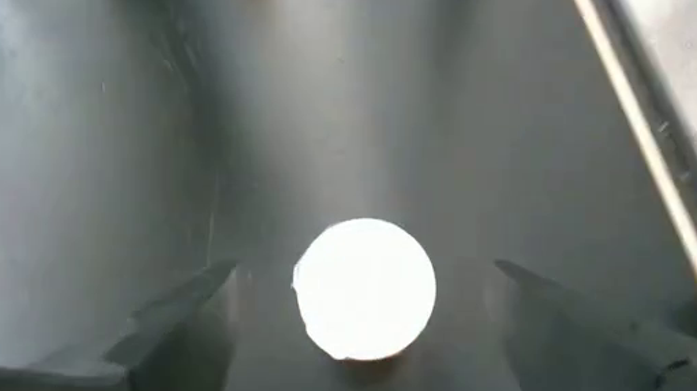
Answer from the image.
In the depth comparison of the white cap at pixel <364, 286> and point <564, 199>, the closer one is the white cap at pixel <364, 286>.
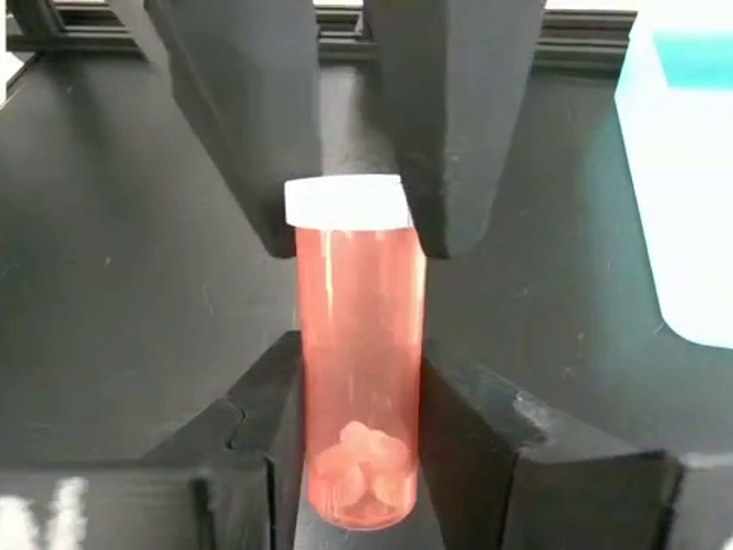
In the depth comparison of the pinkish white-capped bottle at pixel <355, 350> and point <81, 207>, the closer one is the pinkish white-capped bottle at pixel <355, 350>.
